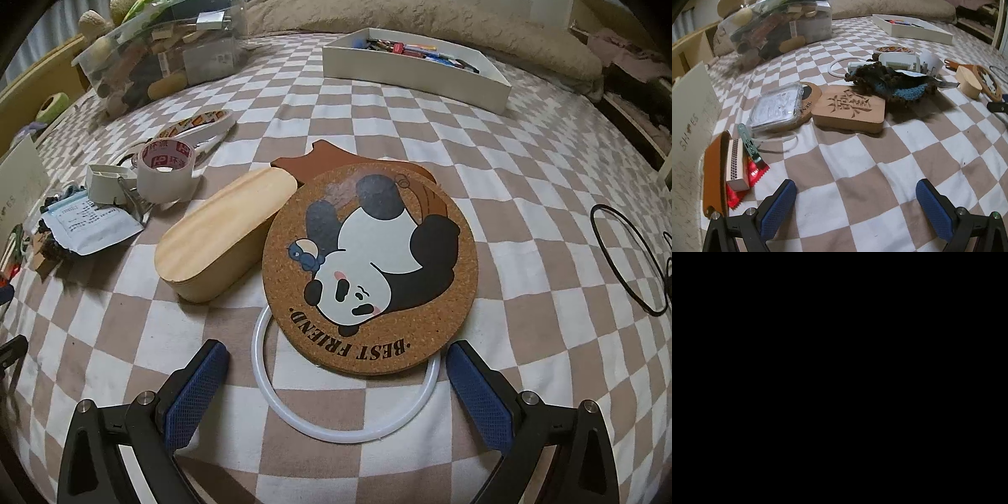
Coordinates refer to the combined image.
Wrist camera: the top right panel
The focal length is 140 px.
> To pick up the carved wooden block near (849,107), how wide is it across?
~7.5 cm
